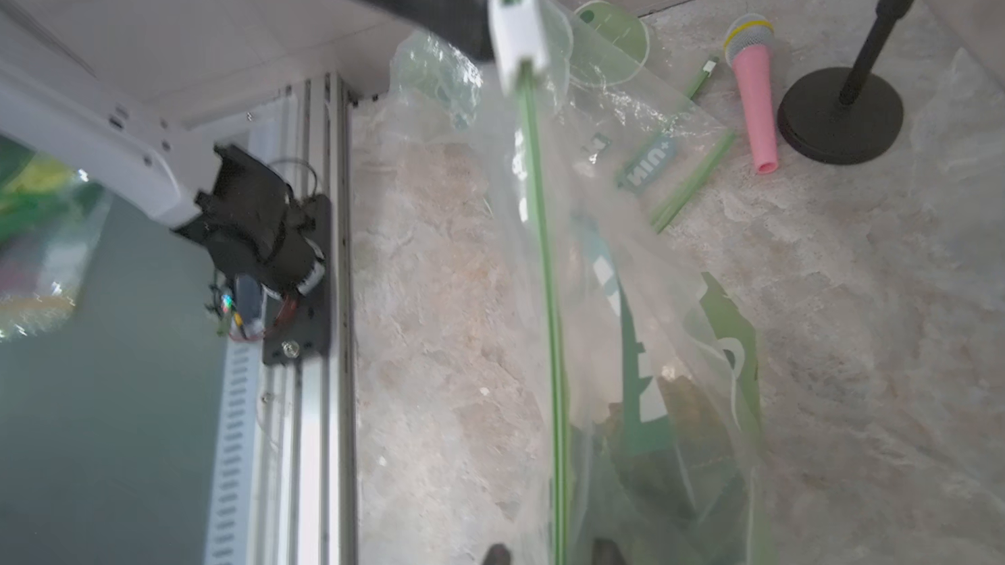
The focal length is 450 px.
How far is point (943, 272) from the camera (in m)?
0.410
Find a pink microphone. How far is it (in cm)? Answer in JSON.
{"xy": [752, 30], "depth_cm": 50.7}
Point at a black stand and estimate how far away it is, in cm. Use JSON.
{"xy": [841, 108], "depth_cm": 47.9}
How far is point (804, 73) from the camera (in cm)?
53.1
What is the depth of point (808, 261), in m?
0.435
